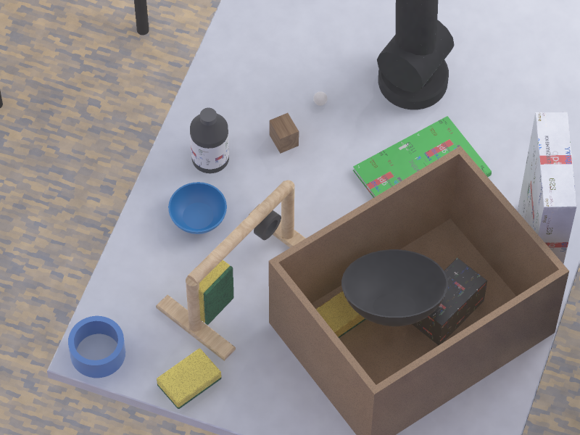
A string stretched from the point at [564, 412] to the sponge located at [188, 378] would measure 1.07m.
The estimated depth of the box located at [549, 182] from the camera is 3.60m.
Along the camera's viewing axis, the bowl located at [197, 207] is 3.92m out.
